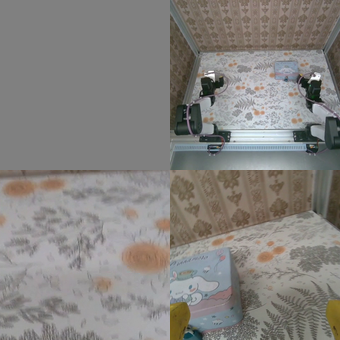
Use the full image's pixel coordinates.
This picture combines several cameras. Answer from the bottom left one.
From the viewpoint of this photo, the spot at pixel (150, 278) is 11.5 inches away.
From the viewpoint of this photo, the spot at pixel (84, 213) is 14.3 inches away.
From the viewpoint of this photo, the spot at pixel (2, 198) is 15.2 inches away.
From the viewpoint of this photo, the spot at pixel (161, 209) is 14.6 inches away.
